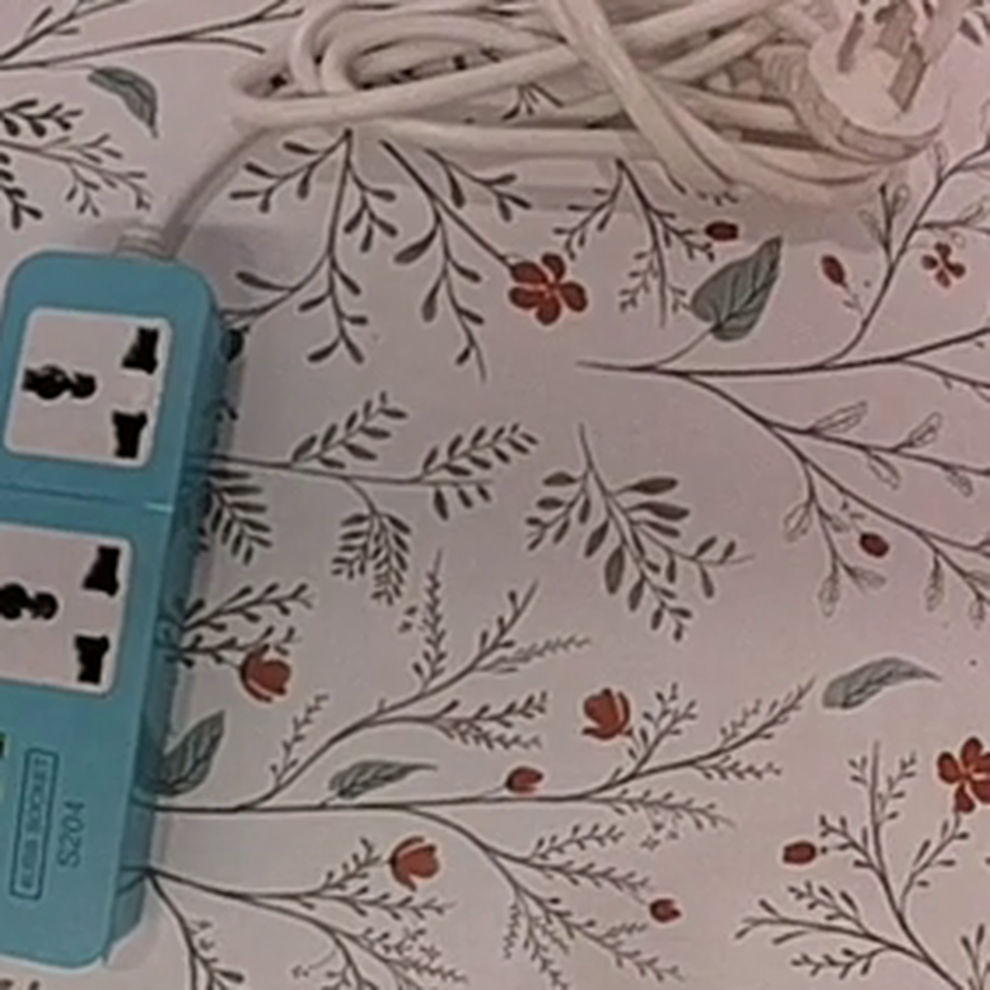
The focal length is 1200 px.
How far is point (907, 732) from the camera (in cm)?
27.2
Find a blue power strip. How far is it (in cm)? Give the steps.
Position in the image: (54, 680)
Edge pixels: (11, 953), (121, 255)
Size in pixels = √((121 - 11)² + (953 - 255)²) = 707 px
True size ≈ 15.8 cm
Depth = focal length × true size / size in pixels = 1200 × 15.8 / 707 = 26.8 cm
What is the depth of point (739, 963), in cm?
27.2
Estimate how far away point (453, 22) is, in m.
0.272
